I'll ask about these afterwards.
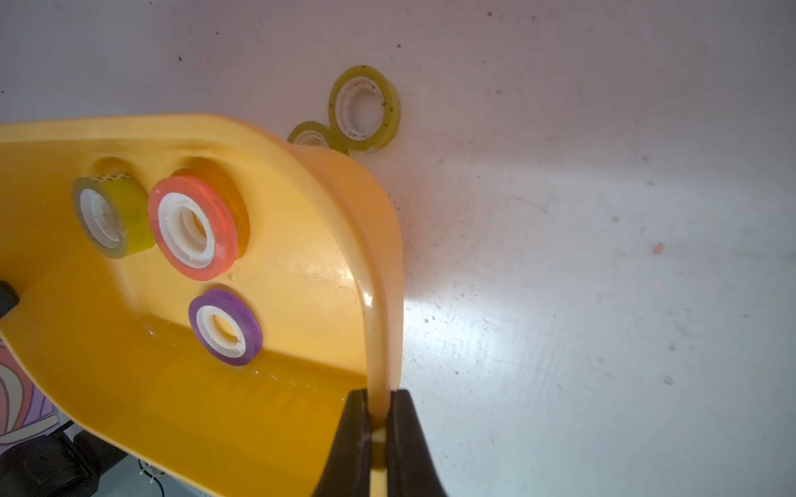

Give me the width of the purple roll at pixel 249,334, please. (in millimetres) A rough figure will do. 54 mm
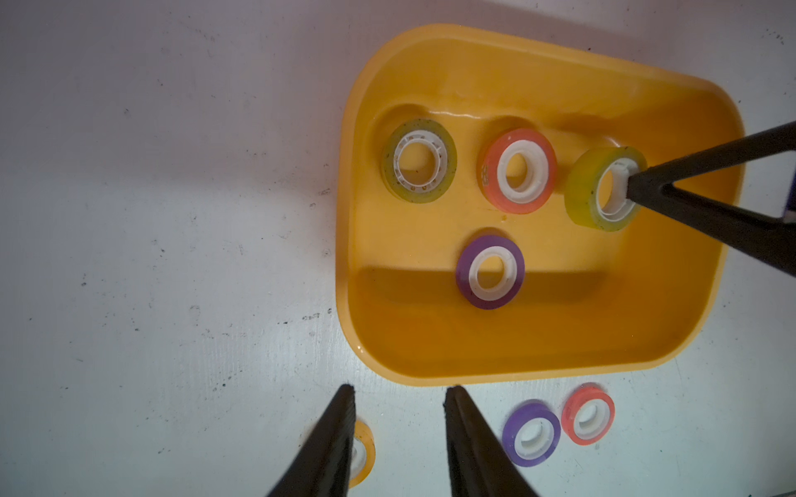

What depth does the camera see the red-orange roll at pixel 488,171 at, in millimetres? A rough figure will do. 193 mm
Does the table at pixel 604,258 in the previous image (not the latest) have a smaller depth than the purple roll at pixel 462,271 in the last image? yep
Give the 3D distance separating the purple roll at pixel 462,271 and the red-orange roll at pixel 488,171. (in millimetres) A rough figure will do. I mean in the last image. 70 mm
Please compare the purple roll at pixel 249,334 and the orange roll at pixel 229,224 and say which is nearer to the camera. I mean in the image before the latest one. the orange roll
